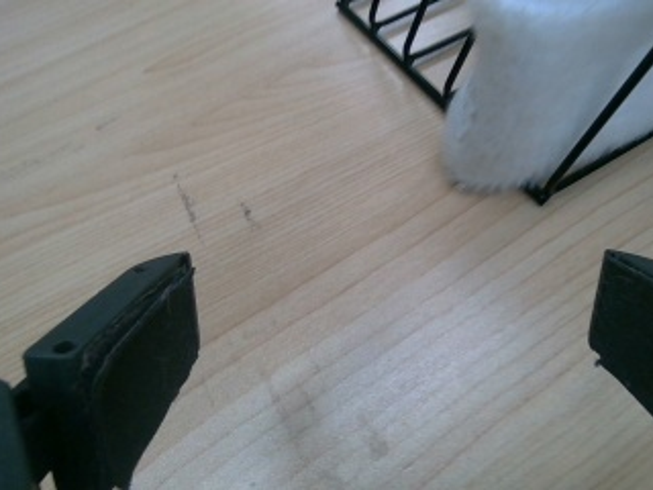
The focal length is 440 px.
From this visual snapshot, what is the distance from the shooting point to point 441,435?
0.133 metres

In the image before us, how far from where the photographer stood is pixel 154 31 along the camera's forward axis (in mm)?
260

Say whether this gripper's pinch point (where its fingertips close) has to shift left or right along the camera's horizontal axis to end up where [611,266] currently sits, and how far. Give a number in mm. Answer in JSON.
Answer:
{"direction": "right", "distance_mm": 43}

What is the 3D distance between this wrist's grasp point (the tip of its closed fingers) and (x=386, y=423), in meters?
0.054

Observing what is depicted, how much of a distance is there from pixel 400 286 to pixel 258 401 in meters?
0.062

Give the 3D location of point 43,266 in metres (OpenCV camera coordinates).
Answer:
(-0.117, 0.009, 0.188)

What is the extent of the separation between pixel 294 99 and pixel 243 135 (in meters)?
0.031

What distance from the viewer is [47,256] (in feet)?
0.624

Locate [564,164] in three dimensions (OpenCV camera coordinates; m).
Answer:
(0.083, -0.028, 0.151)

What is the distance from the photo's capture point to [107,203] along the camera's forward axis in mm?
200

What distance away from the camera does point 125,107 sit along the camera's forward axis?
230 mm

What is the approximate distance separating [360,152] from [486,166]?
5.6cm

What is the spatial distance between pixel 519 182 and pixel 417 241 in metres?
0.044

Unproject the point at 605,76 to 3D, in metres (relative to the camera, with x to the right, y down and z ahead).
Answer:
(0.085, -0.051, 0.130)

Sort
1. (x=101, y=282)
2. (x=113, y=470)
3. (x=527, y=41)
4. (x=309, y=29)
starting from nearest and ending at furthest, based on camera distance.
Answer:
(x=113, y=470), (x=527, y=41), (x=101, y=282), (x=309, y=29)

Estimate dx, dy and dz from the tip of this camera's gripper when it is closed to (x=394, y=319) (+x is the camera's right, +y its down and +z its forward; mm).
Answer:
(9, 18, 40)

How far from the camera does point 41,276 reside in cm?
18.6

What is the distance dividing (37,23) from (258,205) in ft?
0.716

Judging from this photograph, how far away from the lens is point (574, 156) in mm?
147

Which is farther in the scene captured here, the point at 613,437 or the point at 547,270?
the point at 547,270

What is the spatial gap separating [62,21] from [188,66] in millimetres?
109

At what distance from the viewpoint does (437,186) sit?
17.6 cm

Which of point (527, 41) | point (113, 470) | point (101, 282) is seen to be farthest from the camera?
point (101, 282)

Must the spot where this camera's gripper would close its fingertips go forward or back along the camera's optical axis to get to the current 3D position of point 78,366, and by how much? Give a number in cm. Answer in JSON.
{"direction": "back", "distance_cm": 5.5}

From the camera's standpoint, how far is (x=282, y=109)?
0.692 ft

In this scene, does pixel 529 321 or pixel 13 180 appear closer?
pixel 529 321

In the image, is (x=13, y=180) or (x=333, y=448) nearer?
(x=333, y=448)
